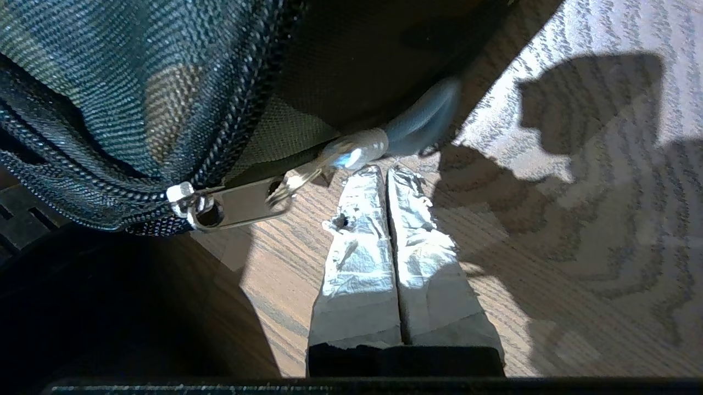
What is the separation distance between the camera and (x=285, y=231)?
291mm

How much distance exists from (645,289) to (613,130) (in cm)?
9.3

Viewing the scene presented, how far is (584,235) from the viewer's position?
20.0 cm

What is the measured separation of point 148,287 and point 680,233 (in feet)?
1.36

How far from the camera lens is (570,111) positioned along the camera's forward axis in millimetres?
182

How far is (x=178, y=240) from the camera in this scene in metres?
0.35

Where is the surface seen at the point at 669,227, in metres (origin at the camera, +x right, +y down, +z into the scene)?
(0.165, 0.014, 0.181)

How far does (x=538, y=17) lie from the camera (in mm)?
174

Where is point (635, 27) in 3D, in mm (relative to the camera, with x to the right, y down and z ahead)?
(130, -79, 160)

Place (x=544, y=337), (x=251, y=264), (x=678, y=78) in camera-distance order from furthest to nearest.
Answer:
1. (x=251, y=264)
2. (x=544, y=337)
3. (x=678, y=78)

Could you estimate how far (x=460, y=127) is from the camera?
8.21 inches

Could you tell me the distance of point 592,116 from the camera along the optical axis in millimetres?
179

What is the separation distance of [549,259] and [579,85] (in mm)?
100

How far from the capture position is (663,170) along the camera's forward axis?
174 mm

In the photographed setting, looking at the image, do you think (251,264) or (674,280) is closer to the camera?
(674,280)

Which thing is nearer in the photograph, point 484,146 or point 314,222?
point 484,146

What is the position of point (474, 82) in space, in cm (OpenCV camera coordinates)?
(6.8, -6.6, 19.7)

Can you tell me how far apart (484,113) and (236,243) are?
23.0 cm

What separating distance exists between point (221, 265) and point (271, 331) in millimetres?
78

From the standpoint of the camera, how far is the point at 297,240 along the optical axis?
288 mm

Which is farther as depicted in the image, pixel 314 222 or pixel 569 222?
pixel 314 222

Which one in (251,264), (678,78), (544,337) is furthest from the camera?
(251,264)

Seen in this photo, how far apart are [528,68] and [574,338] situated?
16.8 cm
